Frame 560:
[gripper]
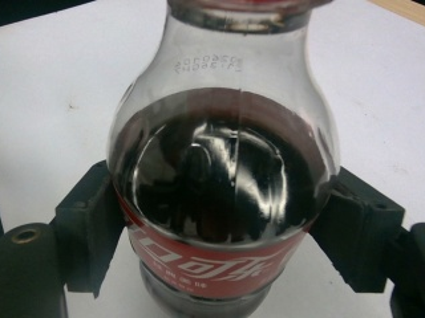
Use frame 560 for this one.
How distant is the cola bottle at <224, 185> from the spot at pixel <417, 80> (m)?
about 0.317 metres
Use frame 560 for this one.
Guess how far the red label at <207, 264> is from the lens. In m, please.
about 0.076 metres
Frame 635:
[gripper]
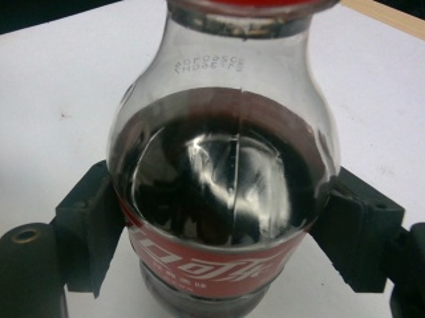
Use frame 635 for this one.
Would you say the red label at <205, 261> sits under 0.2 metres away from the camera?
yes
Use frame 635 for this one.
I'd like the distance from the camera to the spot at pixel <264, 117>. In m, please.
about 0.066 metres
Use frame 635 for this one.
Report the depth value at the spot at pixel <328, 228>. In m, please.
about 0.088 metres
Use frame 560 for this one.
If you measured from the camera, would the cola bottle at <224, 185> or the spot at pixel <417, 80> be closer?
the cola bottle at <224, 185>
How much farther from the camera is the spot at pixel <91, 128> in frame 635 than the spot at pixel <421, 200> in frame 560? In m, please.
0.041 metres
